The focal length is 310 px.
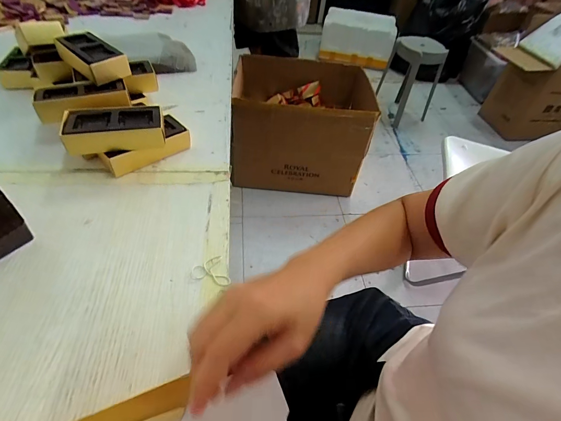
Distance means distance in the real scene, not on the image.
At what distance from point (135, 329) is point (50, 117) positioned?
1.032ft

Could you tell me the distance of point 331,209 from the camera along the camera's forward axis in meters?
1.40

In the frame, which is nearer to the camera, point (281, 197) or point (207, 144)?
point (207, 144)

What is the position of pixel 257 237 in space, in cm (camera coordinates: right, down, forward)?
(-9.5, 11.0, 126.5)

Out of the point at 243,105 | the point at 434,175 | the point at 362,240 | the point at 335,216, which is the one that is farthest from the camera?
the point at 434,175

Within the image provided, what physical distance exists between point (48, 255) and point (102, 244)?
0.175ft

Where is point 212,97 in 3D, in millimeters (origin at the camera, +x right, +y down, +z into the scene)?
(-126, -208, 573)

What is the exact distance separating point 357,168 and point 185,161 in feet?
3.51

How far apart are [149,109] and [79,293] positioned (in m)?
0.25

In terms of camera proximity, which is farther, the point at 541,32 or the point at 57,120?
the point at 541,32

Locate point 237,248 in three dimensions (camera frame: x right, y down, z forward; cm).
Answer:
(-16.8, 14.8, 120.8)

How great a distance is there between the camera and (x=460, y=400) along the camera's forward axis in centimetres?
22.2

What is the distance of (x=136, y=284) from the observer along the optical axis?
1.031ft

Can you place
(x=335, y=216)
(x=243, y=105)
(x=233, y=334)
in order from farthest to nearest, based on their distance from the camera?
(x=335, y=216) → (x=243, y=105) → (x=233, y=334)

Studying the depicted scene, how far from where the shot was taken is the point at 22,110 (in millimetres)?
501

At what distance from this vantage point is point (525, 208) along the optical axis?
0.735ft

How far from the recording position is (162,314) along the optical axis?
11.61 inches

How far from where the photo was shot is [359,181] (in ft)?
4.87

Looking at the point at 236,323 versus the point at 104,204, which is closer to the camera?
the point at 236,323

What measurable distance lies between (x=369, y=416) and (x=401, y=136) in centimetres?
184.8

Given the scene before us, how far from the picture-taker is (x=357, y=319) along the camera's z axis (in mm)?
504

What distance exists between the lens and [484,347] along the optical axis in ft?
0.71

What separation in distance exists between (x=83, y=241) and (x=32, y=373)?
0.445ft
